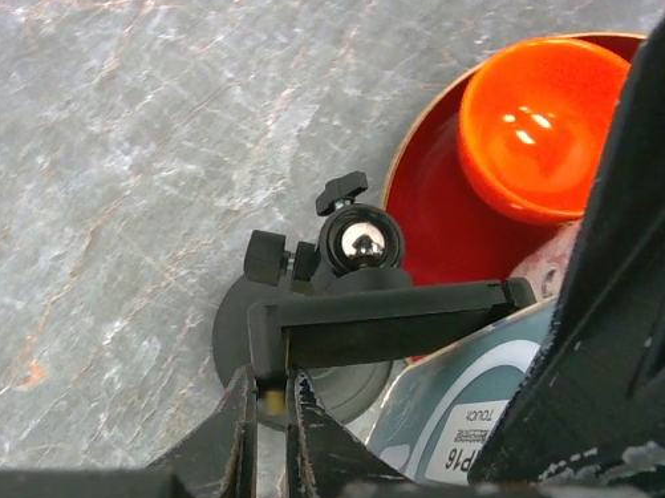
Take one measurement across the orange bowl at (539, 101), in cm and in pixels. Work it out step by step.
True size ≈ 10.9 cm
Opposite edges: (504, 214), (559, 38)
Apparent size = √((559 - 504)² + (214 - 38)²) = 184 px
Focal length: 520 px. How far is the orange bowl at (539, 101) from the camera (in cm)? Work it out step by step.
Depth = focal length × true size / apparent size = 520 × 10.9 / 184 = 30.8 cm
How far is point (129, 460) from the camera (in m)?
0.321
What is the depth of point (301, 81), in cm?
36.8
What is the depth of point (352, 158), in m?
0.355
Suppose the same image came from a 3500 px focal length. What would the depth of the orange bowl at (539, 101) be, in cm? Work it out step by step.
Depth = focal length × true size / apparent size = 3500 × 10.9 / 184 = 207.3 cm
